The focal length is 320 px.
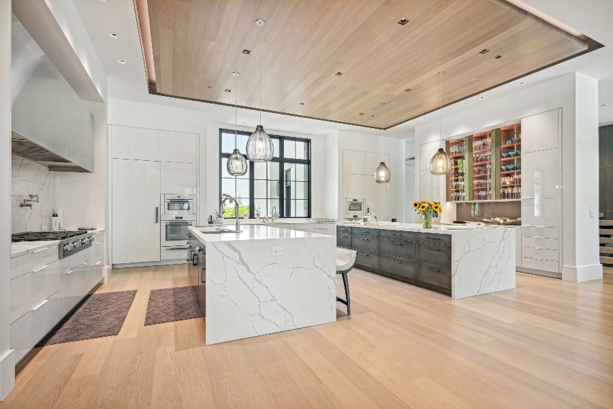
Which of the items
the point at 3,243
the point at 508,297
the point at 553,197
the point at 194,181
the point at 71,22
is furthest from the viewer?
the point at 194,181

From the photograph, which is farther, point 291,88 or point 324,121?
point 324,121

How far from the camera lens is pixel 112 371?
2.12 meters

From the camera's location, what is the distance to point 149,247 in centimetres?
579

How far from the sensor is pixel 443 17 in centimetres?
316

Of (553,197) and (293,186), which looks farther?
(293,186)

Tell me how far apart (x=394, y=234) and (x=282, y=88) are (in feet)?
9.35

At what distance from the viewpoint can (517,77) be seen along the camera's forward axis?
4.79 metres

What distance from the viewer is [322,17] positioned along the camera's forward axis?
3166 mm

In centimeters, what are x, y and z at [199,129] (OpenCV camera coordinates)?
(-208, -145, 626)

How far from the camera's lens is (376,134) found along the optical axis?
8.41 m

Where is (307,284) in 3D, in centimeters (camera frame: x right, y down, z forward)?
(1, 71, 286)

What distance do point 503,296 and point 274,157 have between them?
5.58 meters

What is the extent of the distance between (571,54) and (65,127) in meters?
6.06

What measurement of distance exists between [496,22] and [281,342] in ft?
12.1

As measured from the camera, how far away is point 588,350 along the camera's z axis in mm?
2385

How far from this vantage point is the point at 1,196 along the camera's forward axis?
1.93 meters

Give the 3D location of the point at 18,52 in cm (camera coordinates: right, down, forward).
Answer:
(-205, -108, 229)

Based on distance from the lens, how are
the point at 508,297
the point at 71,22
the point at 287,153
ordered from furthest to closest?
1. the point at 287,153
2. the point at 508,297
3. the point at 71,22

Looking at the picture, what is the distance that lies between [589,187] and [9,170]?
22.2ft

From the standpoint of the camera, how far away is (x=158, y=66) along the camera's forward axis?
4328mm

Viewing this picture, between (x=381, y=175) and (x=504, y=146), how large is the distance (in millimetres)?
2393

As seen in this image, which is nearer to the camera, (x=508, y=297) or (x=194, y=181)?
(x=508, y=297)
